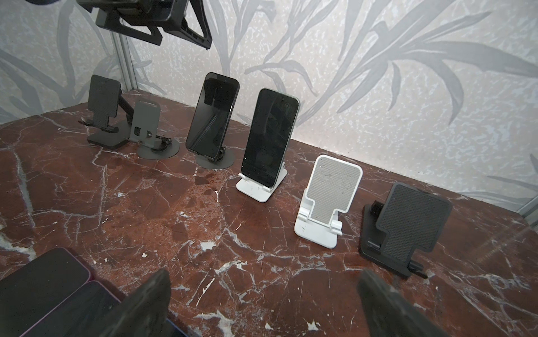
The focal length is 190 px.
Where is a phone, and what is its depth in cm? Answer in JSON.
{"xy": [212, 114], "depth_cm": 36.3}
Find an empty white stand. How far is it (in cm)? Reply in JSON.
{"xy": [326, 204], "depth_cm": 28.7}
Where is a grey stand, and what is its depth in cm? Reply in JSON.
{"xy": [148, 128], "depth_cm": 36.8}
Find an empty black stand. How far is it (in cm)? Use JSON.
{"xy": [407, 224], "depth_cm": 25.4}
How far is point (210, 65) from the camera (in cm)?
57.4
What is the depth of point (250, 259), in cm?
26.0
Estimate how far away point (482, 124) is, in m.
0.41
